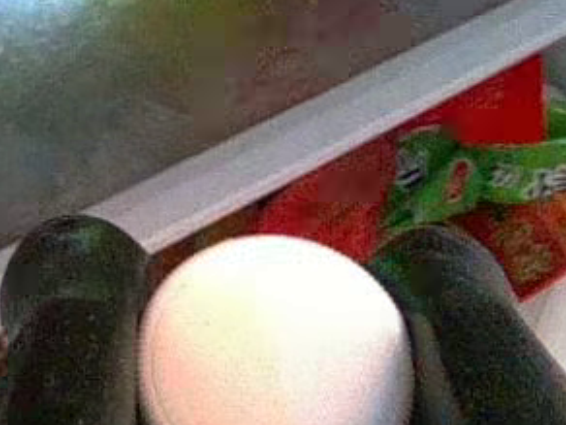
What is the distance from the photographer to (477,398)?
6.9cm

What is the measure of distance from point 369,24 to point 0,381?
0.40m

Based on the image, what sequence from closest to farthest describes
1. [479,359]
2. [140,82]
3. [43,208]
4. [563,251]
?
1. [479,359]
2. [43,208]
3. [140,82]
4. [563,251]

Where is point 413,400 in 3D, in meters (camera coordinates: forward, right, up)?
(0.078, 0.013, -0.018)

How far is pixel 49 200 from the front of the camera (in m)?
0.35

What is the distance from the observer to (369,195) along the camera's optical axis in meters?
0.50

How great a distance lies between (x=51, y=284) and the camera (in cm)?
8.3

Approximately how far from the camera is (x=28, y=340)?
0.07 metres

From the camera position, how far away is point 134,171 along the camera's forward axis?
0.36 meters

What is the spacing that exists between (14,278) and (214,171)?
0.27 meters

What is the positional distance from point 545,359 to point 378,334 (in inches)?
0.59

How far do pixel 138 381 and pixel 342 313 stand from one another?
0.069 ft

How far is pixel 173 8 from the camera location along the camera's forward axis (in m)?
0.46

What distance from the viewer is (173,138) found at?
0.38 metres

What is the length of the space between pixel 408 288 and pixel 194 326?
23 millimetres

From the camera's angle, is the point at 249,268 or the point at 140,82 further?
the point at 140,82

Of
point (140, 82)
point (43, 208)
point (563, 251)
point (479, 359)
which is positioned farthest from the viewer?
point (563, 251)

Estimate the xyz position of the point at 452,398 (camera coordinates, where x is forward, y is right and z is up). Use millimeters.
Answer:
(70, 15, -16)

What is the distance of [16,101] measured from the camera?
39.8 cm

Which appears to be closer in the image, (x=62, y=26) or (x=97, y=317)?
(x=97, y=317)

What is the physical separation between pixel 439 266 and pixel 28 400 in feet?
0.15

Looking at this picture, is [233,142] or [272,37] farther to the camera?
[272,37]

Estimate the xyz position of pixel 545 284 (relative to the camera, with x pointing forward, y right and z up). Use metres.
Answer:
(0.579, 0.183, -0.051)
